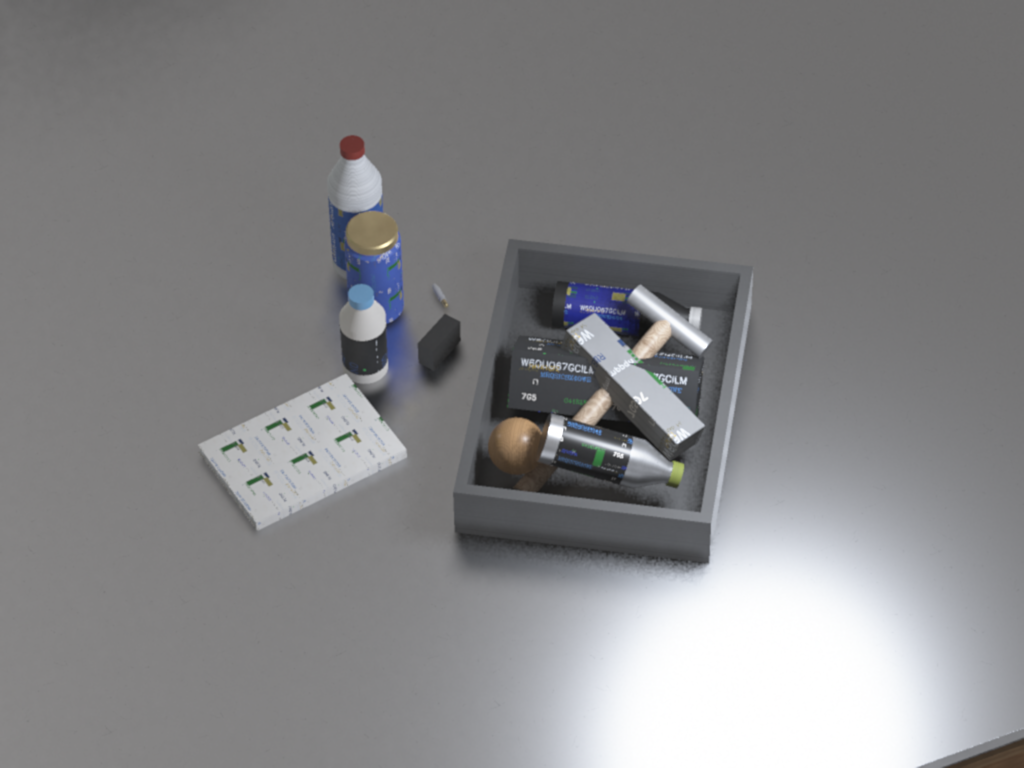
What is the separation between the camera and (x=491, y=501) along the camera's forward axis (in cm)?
445.5

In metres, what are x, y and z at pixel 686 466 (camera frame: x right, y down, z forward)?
(0.206, 0.098, 4.567)

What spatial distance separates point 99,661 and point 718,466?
746 millimetres

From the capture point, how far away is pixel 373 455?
4568 mm

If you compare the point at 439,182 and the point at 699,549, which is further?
the point at 439,182

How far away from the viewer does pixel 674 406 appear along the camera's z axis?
4.52 m

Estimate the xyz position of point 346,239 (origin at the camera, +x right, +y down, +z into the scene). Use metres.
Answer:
(-0.199, -0.174, 4.635)

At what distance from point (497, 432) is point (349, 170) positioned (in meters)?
0.39

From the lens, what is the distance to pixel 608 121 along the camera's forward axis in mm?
4938

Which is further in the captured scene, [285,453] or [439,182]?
[439,182]

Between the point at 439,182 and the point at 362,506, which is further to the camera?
the point at 439,182

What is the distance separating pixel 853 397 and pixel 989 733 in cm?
50.7

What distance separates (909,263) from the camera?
477.5 centimetres

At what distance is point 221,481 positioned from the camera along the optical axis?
456.2cm

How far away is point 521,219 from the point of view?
4.83 metres

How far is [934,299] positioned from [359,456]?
2.440ft

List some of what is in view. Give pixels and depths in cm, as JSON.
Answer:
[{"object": "book", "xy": [302, 451], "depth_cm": 457.3}, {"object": "bottle", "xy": [363, 336], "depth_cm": 459.3}]

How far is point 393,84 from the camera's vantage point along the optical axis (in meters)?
4.99
